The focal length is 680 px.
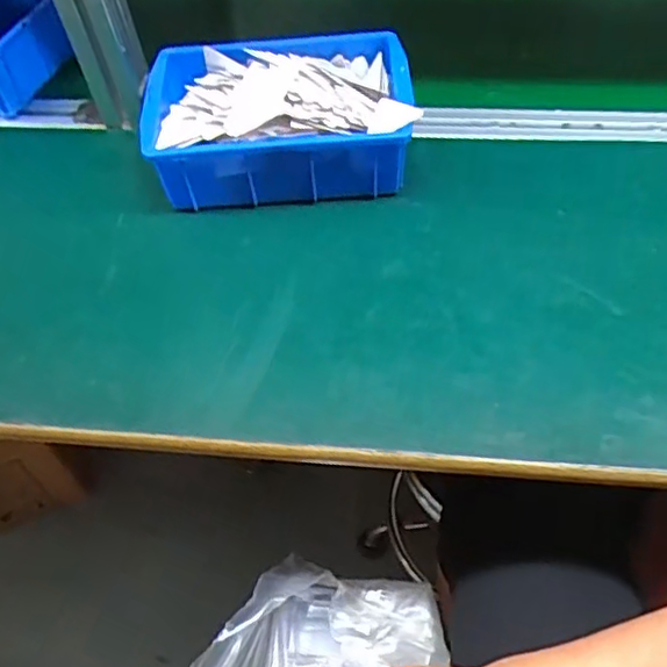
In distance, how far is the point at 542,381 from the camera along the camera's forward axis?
1.423 ft

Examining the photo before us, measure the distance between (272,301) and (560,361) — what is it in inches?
8.00

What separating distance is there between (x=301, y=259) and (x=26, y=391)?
8.37 inches

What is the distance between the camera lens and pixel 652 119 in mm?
579

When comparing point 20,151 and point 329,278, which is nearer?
point 329,278

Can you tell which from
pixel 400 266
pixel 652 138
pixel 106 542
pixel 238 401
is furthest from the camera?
pixel 106 542

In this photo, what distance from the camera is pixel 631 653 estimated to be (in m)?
0.379

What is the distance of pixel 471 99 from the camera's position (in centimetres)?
61.3

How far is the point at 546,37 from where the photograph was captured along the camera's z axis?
792mm

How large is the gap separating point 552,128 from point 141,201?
35.1cm

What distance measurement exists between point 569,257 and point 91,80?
1.359ft

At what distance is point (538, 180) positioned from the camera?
1.755ft

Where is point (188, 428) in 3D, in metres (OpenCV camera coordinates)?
(-0.092, 0.060, 0.431)

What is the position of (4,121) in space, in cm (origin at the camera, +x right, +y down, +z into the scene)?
(-30.4, -19.6, 62.4)

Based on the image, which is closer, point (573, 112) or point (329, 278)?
point (329, 278)

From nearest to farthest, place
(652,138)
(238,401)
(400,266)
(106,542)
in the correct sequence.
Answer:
(238,401) → (400,266) → (652,138) → (106,542)

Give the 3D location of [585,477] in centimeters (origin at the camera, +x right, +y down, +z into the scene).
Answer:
(15.0, 8.6, 40.4)

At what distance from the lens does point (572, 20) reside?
762mm

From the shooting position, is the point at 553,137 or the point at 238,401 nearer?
the point at 238,401

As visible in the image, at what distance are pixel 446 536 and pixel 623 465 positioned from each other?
0.816 ft

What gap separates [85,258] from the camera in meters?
0.520

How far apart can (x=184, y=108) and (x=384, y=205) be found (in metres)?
0.172

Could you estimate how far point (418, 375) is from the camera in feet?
1.454
